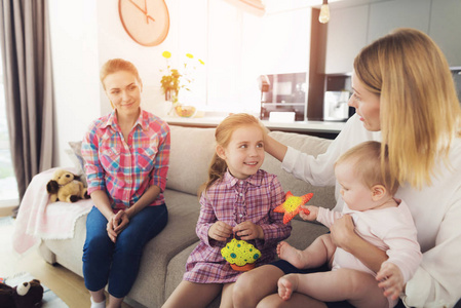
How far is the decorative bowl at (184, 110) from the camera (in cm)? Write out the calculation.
Endpoints: (174, 109), (196, 111)
True span ≈ 21.1 cm
Apparent span = √((196 − 174)² + (111 − 109)²) = 22 px
Focal length ≈ 310 px
Depth = focal length × true span / apparent span = 310 × 21.1 / 22 = 297.3 cm
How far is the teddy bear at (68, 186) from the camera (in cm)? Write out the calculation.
Endpoints: (46, 188), (86, 188)
True span ≈ 25.6 cm
Apparent span = 86 − 46 = 40 px
Depth = focal length × true span / apparent span = 310 × 25.6 / 40 = 198.4 cm
